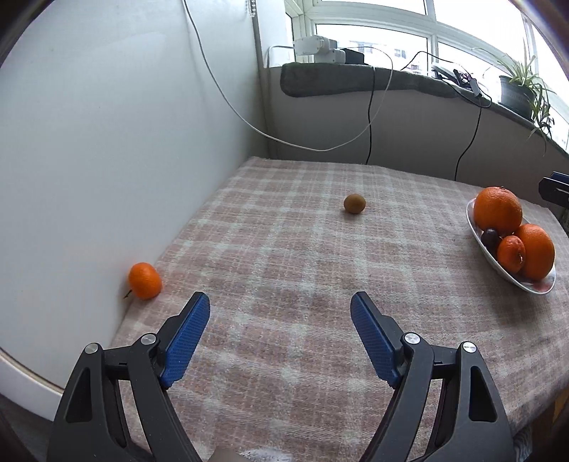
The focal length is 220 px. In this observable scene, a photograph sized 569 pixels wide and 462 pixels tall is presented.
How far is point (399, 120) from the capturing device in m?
0.380

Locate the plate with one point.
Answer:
(533, 284)

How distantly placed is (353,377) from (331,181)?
275mm

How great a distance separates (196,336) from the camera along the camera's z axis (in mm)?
92

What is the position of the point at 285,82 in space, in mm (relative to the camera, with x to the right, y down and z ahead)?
(12, -348, 408)

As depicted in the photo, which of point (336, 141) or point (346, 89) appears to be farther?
point (336, 141)

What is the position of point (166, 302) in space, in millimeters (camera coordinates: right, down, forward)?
(-110, 64, 184)

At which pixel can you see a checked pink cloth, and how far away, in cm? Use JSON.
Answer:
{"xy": [285, 249], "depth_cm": 22.5}

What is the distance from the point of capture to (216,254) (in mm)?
226

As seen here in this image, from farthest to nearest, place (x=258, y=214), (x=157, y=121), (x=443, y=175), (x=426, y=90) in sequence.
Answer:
(x=443, y=175)
(x=426, y=90)
(x=258, y=214)
(x=157, y=121)

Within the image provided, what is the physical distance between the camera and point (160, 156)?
0.211 meters

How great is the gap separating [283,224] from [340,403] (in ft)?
0.647

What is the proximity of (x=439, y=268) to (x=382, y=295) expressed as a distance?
3.25 inches

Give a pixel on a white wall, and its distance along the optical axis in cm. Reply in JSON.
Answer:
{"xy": [106, 160], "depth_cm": 14.3}

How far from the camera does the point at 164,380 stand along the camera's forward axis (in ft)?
0.179

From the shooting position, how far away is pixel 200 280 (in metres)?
0.203

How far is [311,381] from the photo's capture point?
0.124 metres

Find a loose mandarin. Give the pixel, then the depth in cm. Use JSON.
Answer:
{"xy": [144, 281], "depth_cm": 17.7}

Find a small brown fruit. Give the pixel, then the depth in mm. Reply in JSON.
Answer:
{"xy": [354, 203], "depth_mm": 256}

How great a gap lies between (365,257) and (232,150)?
29.9cm

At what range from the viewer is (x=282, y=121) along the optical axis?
1.572ft

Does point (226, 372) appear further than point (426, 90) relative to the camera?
No
